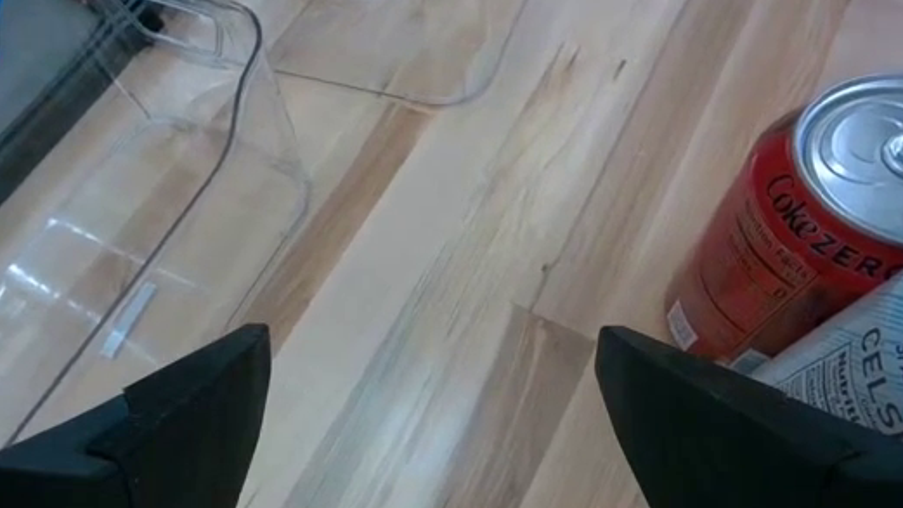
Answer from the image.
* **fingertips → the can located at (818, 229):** 0.111 meters
